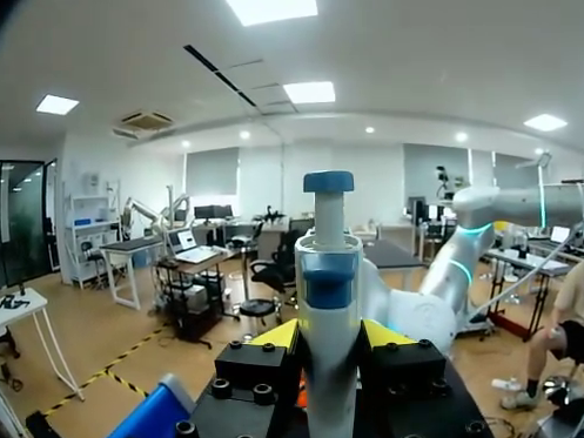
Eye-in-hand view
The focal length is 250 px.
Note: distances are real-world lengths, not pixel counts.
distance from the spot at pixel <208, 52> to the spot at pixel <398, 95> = 2.37 metres
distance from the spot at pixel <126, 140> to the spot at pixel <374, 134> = 5.12 metres
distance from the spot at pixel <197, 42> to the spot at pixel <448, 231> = 4.86 metres
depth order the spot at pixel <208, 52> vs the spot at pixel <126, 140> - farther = The spot at pixel <126, 140>
